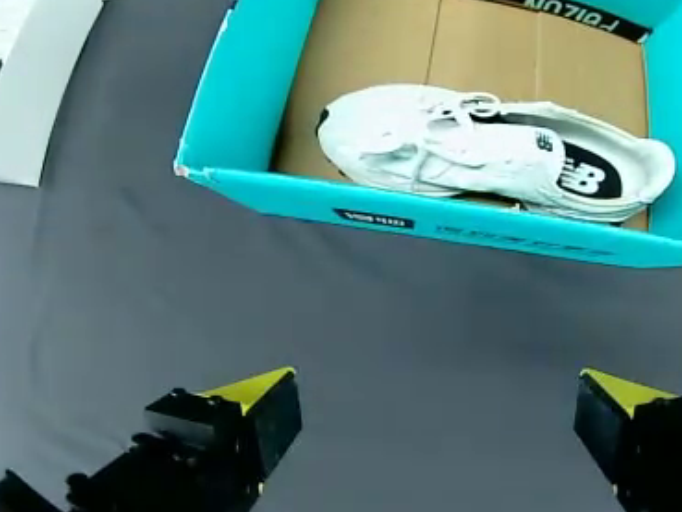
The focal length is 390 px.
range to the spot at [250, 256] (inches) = 14.8
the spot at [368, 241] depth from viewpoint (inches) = 14.1
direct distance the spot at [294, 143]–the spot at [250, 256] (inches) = 4.6
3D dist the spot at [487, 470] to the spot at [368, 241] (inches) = 10.2
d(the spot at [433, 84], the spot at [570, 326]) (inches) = 10.9
